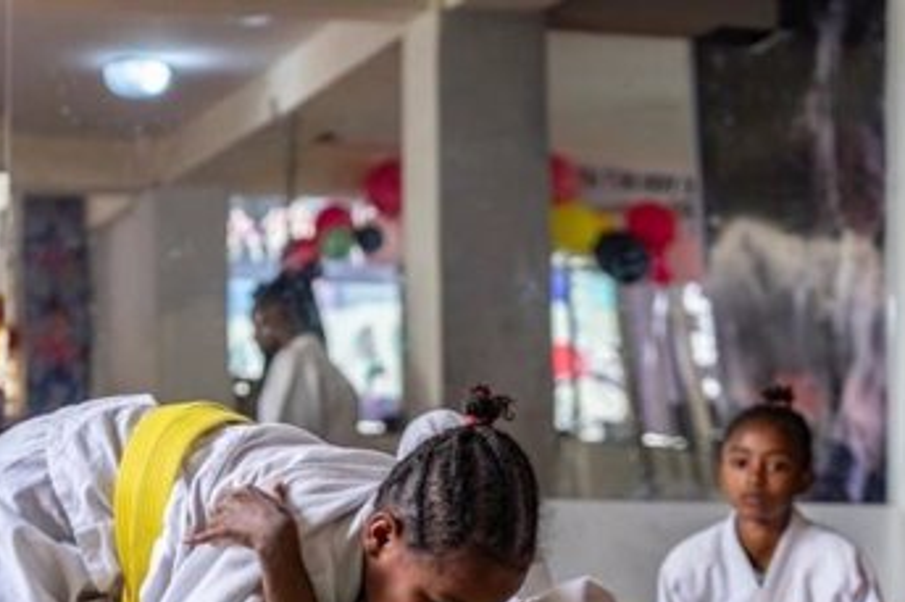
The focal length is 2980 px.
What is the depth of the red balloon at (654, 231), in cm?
879.7
